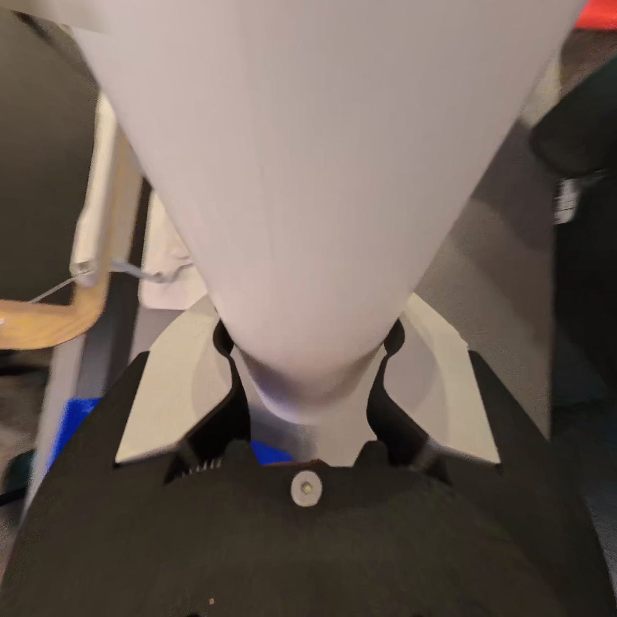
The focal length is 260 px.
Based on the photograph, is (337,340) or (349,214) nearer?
(349,214)

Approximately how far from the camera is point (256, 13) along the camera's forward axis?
2.7 cm

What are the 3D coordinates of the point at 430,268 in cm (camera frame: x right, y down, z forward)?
(15.1, -5.0, 32.0)

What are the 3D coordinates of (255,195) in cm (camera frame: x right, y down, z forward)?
(-0.9, -1.8, 4.2)

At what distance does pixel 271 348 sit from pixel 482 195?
35.2 centimetres

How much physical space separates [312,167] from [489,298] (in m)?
0.333

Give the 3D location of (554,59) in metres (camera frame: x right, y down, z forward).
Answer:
(0.291, -0.294, 0.306)

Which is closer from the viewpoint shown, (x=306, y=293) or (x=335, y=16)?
(x=335, y=16)

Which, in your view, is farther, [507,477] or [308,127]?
[507,477]

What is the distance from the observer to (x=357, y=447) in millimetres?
320

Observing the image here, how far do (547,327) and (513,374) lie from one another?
0.061 m

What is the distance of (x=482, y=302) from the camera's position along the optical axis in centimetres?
29.9

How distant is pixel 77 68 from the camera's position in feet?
0.824

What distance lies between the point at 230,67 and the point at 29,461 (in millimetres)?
2079

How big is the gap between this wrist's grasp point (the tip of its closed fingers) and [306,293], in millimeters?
83

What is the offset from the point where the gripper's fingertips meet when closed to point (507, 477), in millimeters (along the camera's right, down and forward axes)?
(41, 46, -89)

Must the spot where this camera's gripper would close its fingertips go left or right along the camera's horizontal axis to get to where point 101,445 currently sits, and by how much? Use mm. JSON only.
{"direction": "left", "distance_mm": 48}

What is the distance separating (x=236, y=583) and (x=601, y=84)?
41.0 cm

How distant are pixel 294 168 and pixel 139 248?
0.518 m

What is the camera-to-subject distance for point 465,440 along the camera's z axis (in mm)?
60

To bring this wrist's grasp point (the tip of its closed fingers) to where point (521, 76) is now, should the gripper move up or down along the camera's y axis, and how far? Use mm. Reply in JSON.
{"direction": "up", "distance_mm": 21}

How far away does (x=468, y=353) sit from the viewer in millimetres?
84

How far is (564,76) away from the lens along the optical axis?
92.5cm

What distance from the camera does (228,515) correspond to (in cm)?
4.5

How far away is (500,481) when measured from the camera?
53 mm
